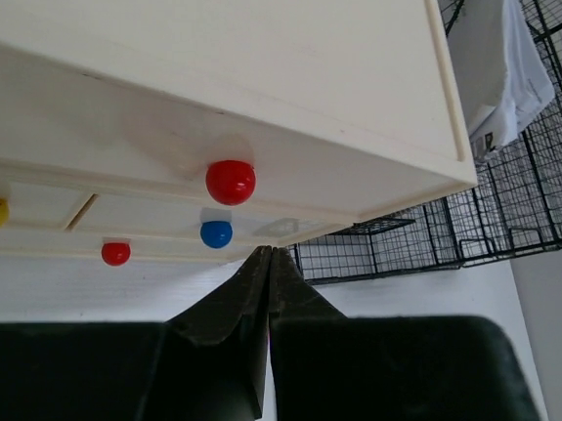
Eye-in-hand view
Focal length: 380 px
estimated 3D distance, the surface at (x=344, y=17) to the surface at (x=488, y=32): 0.185 m
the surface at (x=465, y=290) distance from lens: 0.609 m
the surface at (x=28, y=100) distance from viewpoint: 0.095 m
